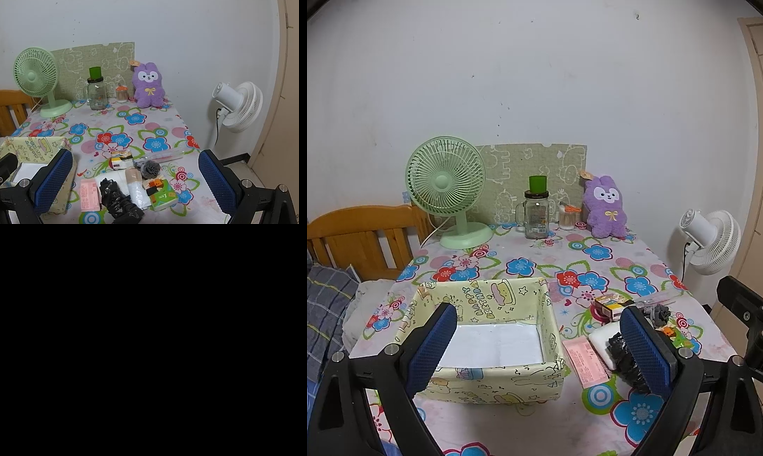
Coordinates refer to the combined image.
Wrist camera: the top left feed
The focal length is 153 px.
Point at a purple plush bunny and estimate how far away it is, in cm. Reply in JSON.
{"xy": [148, 86], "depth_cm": 66.1}
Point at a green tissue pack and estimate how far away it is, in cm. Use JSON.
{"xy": [164, 196], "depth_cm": 25.6}
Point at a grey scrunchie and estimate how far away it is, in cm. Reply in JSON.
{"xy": [151, 169], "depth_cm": 29.4}
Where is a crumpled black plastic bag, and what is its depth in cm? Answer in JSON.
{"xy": [120, 202], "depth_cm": 24.1}
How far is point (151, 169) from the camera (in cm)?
29.4
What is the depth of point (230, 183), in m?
0.07
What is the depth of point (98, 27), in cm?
65.1
